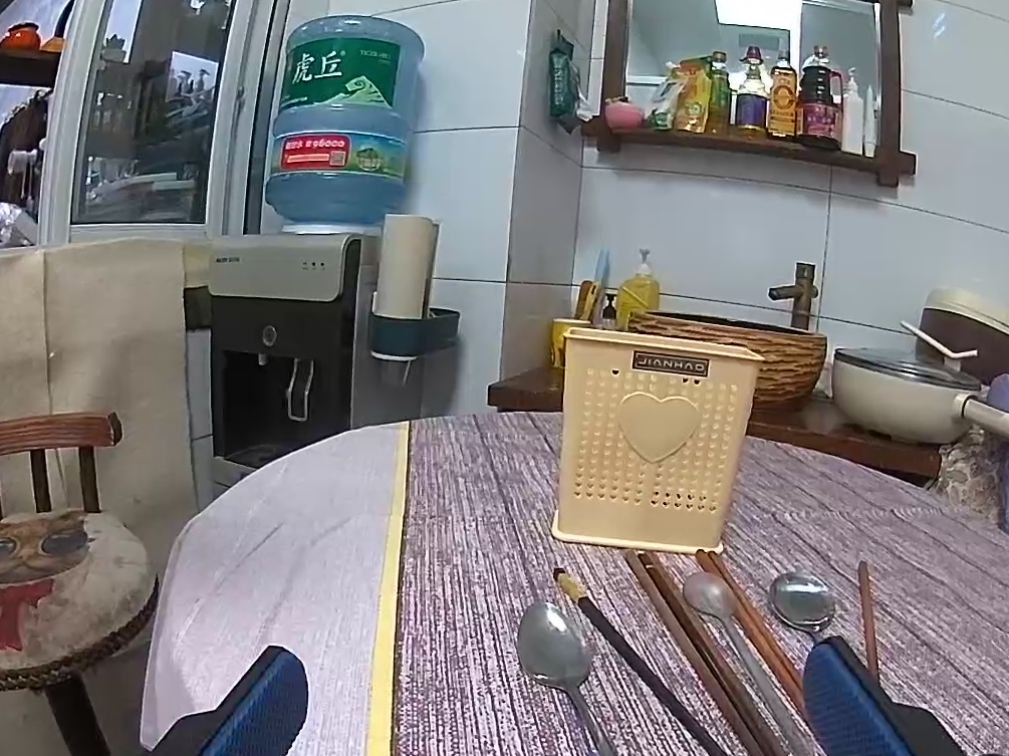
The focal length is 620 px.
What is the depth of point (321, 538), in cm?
42.1
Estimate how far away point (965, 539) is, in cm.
52.1
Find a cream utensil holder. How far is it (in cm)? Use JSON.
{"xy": [657, 411], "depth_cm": 42.5}
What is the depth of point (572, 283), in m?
1.425
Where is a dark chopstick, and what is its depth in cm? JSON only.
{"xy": [567, 583], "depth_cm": 39.1}
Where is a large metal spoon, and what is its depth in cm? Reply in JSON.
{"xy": [707, 592], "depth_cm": 37.1}
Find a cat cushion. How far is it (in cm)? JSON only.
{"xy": [38, 596], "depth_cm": 43.6}
